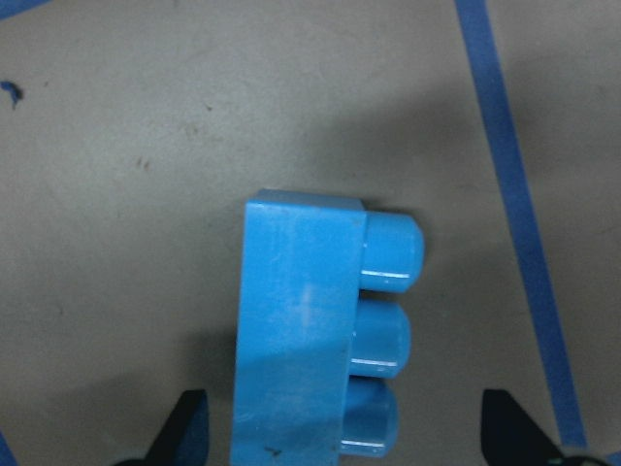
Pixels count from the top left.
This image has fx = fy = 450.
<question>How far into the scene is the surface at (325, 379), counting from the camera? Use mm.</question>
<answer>151 mm</answer>
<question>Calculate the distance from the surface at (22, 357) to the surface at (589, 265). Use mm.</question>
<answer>229 mm</answer>
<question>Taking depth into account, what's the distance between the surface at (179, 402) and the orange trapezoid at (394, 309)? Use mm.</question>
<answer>Not in this picture</answer>
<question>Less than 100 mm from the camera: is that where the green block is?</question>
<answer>No green block visible</answer>
